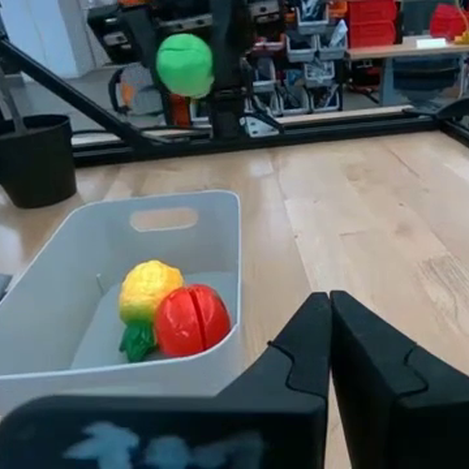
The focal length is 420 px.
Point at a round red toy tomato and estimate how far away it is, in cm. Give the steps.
Location: (193, 326)
Edges: (155, 331), (225, 308)
Apparent span = sqrt((225 - 155)^2 + (331 - 308)^2) = 74 px
Actual span ≈ 4.8 cm
Distance from the camera = focal length * actual span / apparent span = 420 * 4.8 / 74 = 27.2 cm
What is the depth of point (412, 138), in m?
0.696
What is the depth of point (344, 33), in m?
2.294
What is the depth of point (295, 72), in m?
2.388
